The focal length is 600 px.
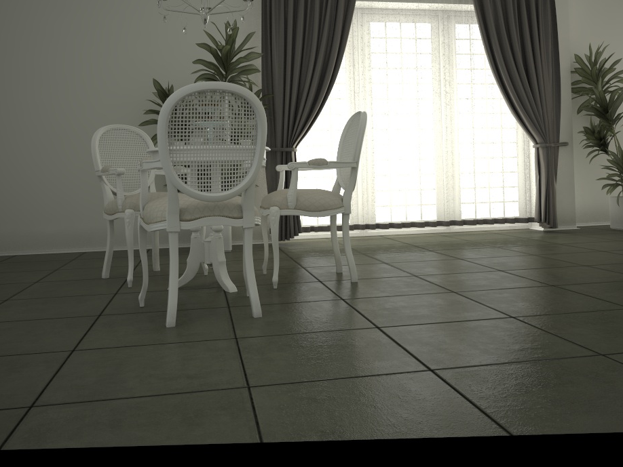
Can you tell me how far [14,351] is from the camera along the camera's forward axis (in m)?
2.35

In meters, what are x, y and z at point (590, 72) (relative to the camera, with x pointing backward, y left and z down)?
(-6.48, -3.09, -1.78)

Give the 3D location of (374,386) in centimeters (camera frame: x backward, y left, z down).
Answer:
(-185, -19, 45)

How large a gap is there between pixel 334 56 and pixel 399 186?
1499 millimetres

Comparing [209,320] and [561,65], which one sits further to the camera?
[561,65]

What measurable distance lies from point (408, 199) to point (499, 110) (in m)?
1.42

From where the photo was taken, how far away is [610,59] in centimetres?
701

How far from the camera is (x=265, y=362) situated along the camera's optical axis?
6.95 ft

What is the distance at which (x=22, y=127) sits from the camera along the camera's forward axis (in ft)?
18.4

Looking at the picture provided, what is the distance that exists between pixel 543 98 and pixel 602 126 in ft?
2.56

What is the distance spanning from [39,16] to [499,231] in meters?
5.24

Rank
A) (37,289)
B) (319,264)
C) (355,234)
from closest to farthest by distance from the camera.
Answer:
(37,289) → (319,264) → (355,234)

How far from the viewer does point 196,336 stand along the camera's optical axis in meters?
2.49

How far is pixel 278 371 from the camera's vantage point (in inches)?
79.2

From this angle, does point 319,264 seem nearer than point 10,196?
Yes

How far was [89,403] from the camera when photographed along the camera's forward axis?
177cm

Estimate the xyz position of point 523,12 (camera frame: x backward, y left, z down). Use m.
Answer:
(-6.16, -2.26, -2.34)

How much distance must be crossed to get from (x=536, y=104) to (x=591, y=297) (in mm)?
3768

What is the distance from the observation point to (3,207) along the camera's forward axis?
5.63m

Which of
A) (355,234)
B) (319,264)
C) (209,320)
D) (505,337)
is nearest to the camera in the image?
(505,337)

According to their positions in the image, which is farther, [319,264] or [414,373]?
[319,264]

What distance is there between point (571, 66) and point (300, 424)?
664 cm

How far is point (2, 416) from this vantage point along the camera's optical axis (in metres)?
1.70
